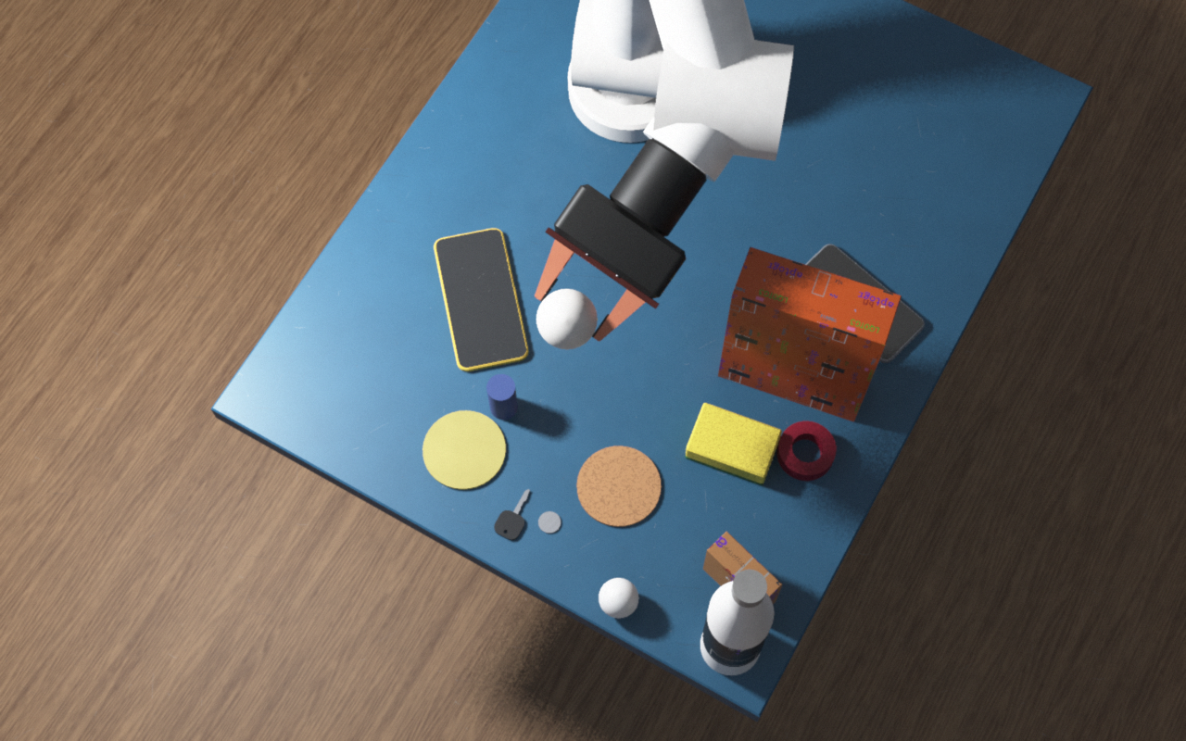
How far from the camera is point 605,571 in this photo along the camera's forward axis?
5.415 feet

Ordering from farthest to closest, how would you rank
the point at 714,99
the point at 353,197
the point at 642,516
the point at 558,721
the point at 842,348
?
the point at 353,197, the point at 558,721, the point at 642,516, the point at 842,348, the point at 714,99

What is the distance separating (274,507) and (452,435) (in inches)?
27.19

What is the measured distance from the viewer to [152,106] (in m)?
2.560

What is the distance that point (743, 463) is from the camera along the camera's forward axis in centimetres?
166.2

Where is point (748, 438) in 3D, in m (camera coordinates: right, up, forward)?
(0.160, -0.070, 1.672)

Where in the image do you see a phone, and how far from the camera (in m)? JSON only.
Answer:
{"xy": [481, 300], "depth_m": 1.757}

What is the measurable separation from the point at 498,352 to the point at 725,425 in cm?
25.5

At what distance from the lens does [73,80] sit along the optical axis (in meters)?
2.580

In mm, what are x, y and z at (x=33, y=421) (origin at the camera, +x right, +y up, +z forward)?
(-812, -75, 2360)

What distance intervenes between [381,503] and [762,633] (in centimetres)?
43.5

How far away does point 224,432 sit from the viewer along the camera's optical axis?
235.3cm

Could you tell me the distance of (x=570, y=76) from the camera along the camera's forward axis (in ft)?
6.017

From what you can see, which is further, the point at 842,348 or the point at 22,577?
the point at 22,577

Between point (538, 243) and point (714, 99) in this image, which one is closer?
point (714, 99)

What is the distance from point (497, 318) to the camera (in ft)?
5.737

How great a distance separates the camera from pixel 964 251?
178.5 cm

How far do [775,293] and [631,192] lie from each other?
17.4 centimetres
